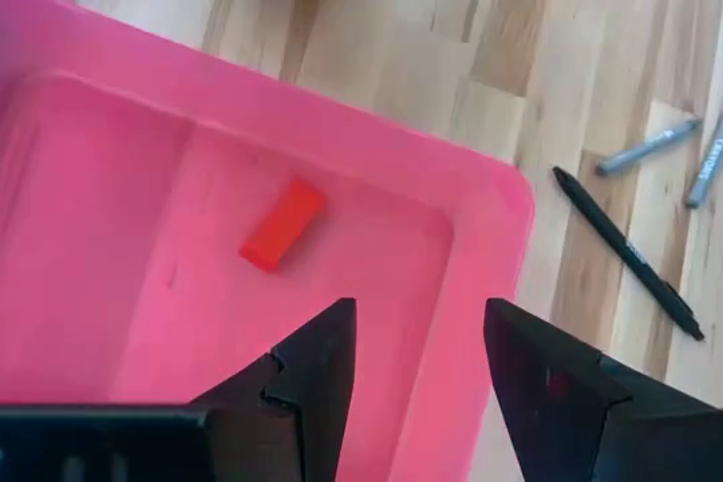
Query: How long is it, the red eraser @ (283, 224) in inches?
Result: 2.0 inches
Query: Jaw opening for the red eraser @ (283, 224) in inches?
Result: 0.8 inches
Query: The red eraser @ (283, 224) is how far from the camera in inches?
Result: 8.9 inches
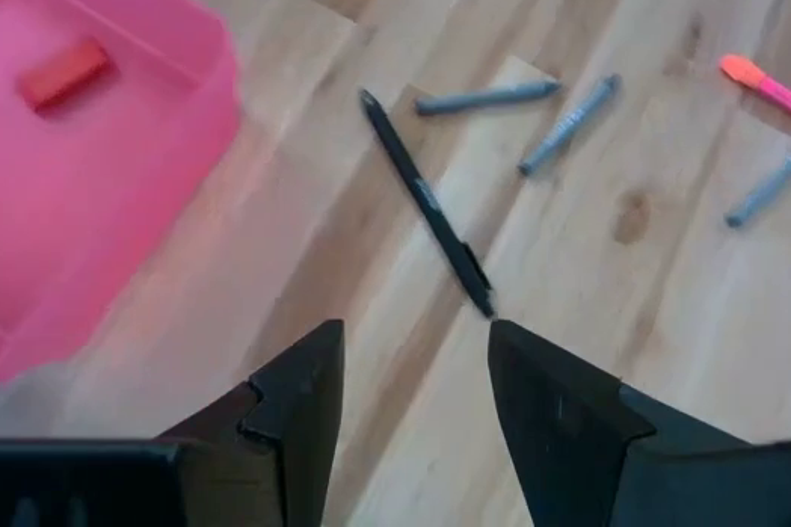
Query: The red eraser @ (65, 71) is how far from the camera in inches?
Result: 10.4 inches
